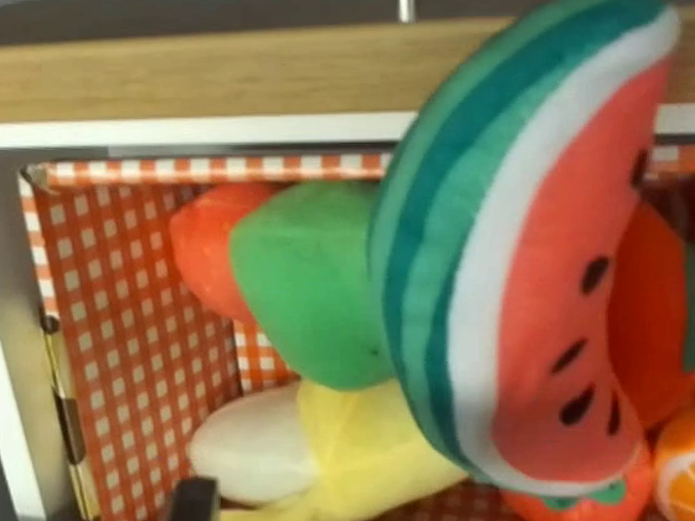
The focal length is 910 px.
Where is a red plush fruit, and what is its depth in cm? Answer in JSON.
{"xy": [211, 215], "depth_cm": 29.9}
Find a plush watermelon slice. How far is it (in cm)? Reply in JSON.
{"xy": [509, 196], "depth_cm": 16.0}
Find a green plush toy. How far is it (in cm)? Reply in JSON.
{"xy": [299, 258], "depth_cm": 25.8}
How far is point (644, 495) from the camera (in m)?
0.312
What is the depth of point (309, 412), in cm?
32.5
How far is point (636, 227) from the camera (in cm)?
24.9
